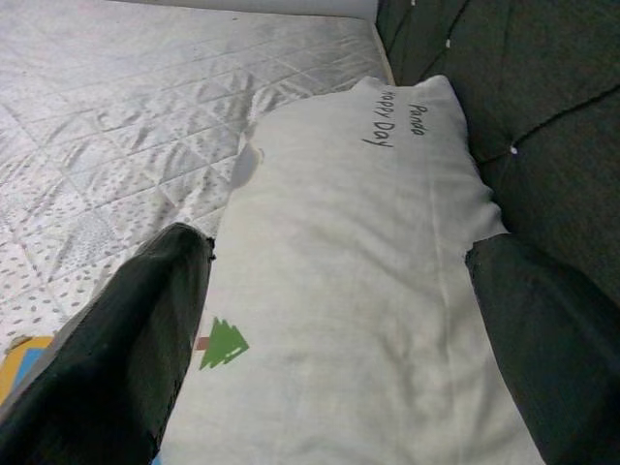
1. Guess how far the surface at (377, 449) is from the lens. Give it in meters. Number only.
0.233
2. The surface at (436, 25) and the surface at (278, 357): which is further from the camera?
surface at (436, 25)
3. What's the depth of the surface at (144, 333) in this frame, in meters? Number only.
0.064
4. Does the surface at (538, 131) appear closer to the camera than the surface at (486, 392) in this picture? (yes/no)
no
